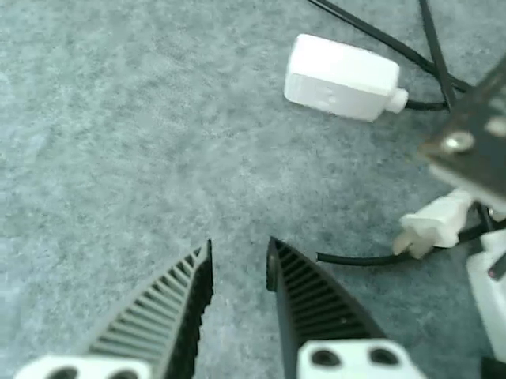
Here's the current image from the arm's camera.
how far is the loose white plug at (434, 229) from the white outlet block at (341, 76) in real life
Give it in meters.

0.070 m

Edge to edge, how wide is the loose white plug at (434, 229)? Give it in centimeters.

1.8 cm

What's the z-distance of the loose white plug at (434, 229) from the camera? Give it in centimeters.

13.8 cm

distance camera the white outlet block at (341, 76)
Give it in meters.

0.147 m

